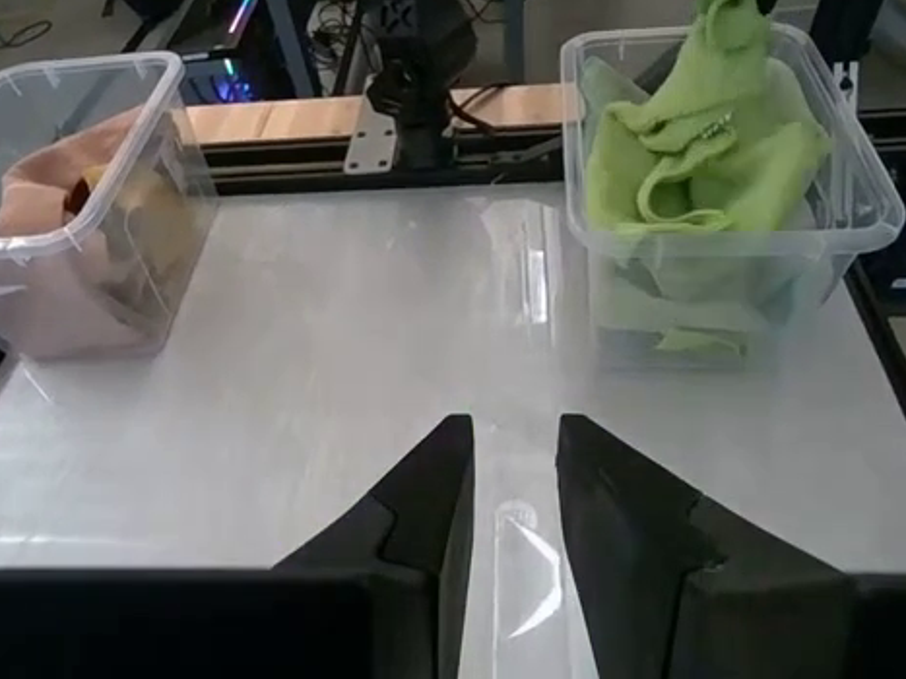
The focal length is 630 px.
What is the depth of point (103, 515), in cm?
45.2
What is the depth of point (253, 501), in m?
0.45
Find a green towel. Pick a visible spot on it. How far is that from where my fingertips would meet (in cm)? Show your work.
Where the fingertips would meet: pixel (522, 447), depth ≈ 11.0 cm
Green towel: pixel (707, 154), depth ≈ 41.1 cm
Forward = object depth − fingertip depth = 41.1 − 11.0 = 30.1 cm
Right of the fingertips ≈ 14.9 cm
Down from the fingertips ≈ -13.9 cm
Distance = √(forward² + right² + down²) = √(30.1² + 14.9² + (-13.9)²) = 36.3 cm
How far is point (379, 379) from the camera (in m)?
0.51
